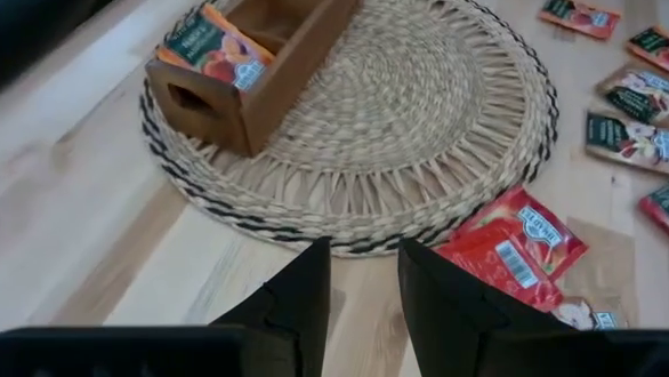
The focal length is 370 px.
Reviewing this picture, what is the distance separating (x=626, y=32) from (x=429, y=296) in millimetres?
481

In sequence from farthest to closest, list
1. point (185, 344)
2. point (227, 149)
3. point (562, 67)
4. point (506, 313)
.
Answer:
point (562, 67) > point (227, 149) > point (506, 313) > point (185, 344)

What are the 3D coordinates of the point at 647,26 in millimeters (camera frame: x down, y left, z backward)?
(-179, -348, -410)

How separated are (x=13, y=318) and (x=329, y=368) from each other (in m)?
0.194

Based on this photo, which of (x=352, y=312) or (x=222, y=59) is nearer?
(x=352, y=312)

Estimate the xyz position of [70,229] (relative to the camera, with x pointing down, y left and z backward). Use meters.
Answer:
(0.028, 0.184, -0.254)

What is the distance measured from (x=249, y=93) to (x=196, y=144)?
0.068 meters

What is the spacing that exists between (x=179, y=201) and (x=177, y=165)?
0.106 ft

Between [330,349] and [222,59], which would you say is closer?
[330,349]

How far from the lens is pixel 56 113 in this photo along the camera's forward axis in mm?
313

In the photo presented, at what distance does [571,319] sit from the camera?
0.734 feet

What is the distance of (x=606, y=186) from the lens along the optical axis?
0.942 feet

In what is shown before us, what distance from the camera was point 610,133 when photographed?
1.033 ft

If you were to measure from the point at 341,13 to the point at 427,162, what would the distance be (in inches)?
6.77

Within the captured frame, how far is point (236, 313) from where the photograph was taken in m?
0.064

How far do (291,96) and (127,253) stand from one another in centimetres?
17.2

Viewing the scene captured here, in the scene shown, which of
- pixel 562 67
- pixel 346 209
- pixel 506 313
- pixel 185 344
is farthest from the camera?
pixel 562 67

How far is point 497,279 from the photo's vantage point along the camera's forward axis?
23.2 centimetres

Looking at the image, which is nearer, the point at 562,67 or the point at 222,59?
the point at 222,59

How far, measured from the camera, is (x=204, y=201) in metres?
0.266

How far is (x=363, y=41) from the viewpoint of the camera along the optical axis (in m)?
0.373

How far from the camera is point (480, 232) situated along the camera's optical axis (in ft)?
0.824

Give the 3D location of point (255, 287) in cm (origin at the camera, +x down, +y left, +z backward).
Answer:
(6.3, 5.1, -23.5)
